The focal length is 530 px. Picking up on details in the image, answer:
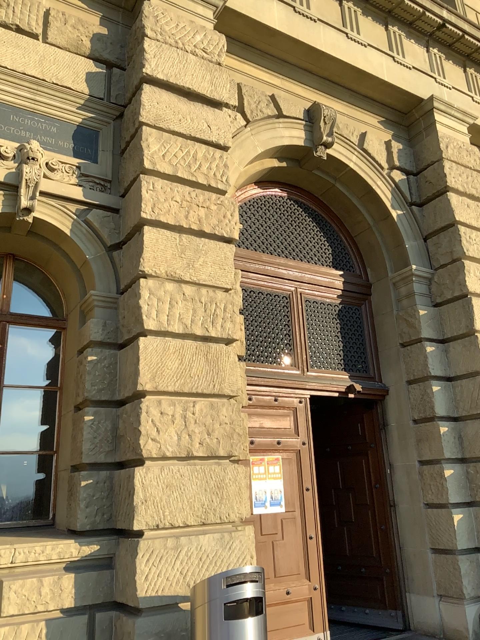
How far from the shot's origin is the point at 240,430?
449cm

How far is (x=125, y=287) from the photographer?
4.62 metres

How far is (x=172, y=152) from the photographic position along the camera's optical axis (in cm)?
499

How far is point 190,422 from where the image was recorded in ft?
14.2

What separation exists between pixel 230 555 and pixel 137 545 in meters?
0.78

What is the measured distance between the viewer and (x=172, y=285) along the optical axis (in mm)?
4625

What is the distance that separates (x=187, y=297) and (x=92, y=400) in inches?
47.1

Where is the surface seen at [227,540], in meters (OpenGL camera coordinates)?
(-0.09, -1.79, -4.20)

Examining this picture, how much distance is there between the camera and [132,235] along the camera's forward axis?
15.6 feet

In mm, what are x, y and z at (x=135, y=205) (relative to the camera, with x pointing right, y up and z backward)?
(-931, 969, -4770)

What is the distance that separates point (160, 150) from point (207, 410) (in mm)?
2421

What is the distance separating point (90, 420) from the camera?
4457 millimetres

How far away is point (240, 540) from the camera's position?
14.0ft

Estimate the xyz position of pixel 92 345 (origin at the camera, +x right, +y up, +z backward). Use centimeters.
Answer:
(-132, -29, -479)

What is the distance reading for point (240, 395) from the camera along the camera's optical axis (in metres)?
4.61

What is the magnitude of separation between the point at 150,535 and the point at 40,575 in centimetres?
85

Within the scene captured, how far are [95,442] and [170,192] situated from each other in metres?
2.30

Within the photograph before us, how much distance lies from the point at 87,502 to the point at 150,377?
1.10 meters
